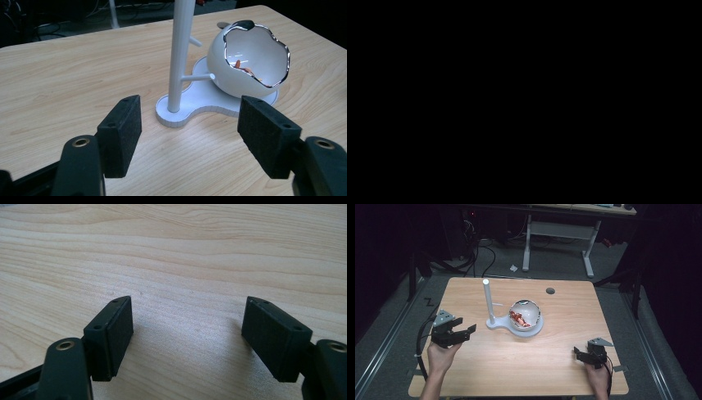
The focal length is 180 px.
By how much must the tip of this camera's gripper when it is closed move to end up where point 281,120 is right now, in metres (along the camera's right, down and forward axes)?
(0.035, 0.003, -0.039)

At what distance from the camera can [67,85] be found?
320 millimetres

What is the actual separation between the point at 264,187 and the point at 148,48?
34.4cm

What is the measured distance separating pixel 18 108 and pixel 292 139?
1.180 ft

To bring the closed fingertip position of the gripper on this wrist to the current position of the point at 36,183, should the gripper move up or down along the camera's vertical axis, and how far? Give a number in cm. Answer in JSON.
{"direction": "down", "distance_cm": 2.2}

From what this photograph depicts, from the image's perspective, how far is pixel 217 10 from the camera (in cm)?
205.8

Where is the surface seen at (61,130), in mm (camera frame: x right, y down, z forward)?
(-165, 50, 262)

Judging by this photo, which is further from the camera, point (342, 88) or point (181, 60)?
point (342, 88)

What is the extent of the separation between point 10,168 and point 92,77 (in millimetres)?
177

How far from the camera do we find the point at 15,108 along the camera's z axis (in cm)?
27.8

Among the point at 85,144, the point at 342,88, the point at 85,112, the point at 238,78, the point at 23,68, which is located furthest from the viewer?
the point at 342,88

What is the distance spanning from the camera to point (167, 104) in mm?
294

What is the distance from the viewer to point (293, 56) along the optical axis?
0.44 metres

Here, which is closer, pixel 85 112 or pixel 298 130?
pixel 298 130

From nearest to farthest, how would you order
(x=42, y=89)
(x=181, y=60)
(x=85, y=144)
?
(x=85, y=144)
(x=181, y=60)
(x=42, y=89)

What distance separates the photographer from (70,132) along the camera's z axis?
262 millimetres

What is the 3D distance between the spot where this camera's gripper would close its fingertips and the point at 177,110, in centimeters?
17.2

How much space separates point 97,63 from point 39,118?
0.15m

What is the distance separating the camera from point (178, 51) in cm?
20.2

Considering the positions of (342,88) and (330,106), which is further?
(342,88)

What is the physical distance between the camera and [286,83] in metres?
0.37

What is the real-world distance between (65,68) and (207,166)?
0.32m

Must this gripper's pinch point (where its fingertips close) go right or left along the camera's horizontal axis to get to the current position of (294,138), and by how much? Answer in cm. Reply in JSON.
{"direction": "right", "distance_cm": 3.6}

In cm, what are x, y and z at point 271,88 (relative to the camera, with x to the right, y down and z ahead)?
(14.6, -1.4, 26.1)

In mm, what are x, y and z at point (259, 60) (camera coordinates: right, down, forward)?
(164, -72, 335)

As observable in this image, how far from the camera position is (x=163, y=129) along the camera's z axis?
0.913ft

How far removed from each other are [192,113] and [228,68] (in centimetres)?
9.0
